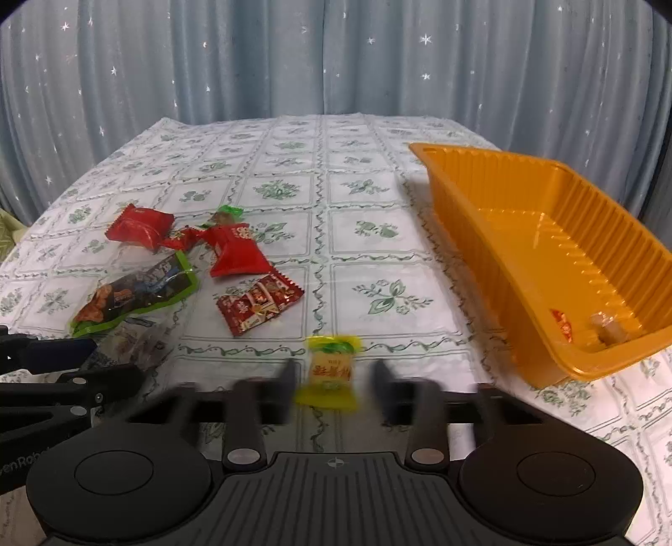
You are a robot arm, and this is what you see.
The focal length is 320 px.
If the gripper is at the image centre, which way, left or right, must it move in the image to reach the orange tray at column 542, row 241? right
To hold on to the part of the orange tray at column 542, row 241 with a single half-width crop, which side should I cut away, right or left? left
